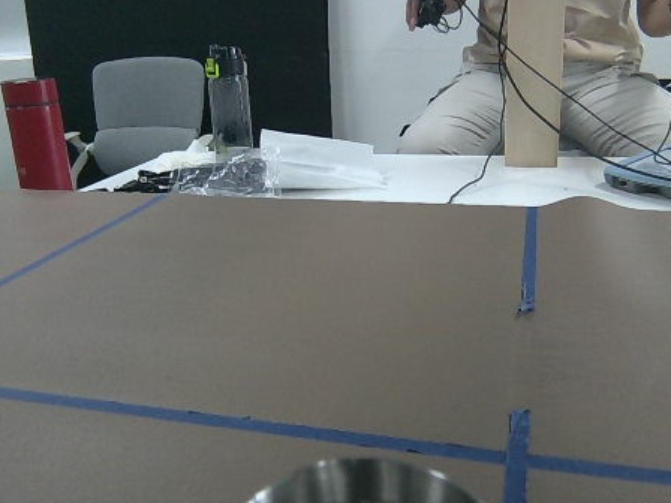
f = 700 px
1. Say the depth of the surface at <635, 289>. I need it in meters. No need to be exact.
0.48 meters
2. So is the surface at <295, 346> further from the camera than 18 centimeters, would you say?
yes
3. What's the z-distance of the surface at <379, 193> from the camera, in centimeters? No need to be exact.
114 centimeters
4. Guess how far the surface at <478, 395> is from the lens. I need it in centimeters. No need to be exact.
37 centimeters
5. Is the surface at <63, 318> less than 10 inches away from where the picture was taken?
no
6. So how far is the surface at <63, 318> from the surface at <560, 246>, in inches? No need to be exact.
15 inches
